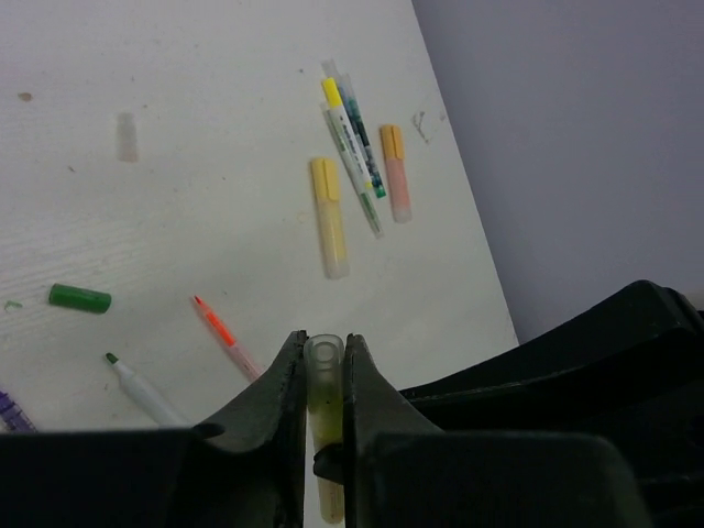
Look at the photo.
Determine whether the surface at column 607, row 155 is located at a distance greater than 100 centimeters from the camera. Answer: No.
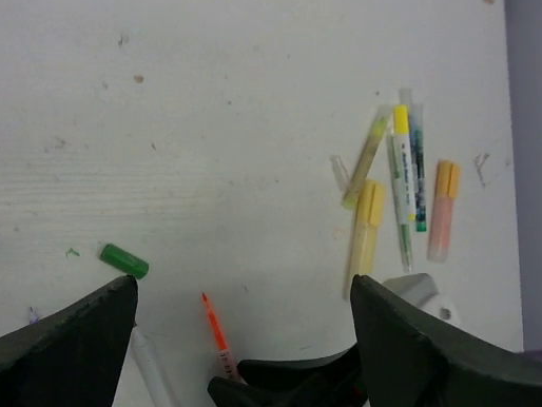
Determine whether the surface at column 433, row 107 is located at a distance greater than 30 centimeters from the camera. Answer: Yes.
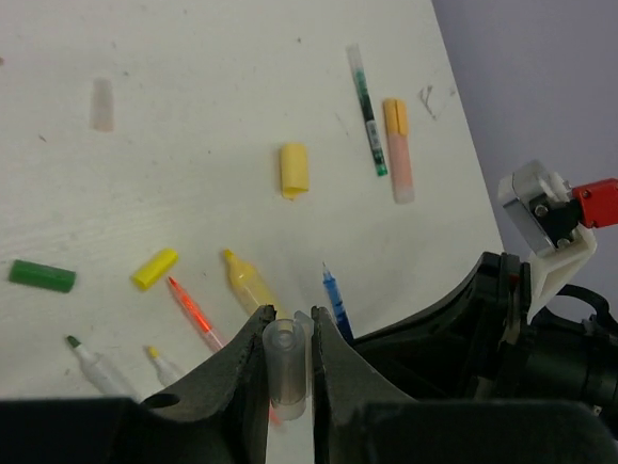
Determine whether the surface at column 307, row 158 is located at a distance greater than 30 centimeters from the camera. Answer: Yes.
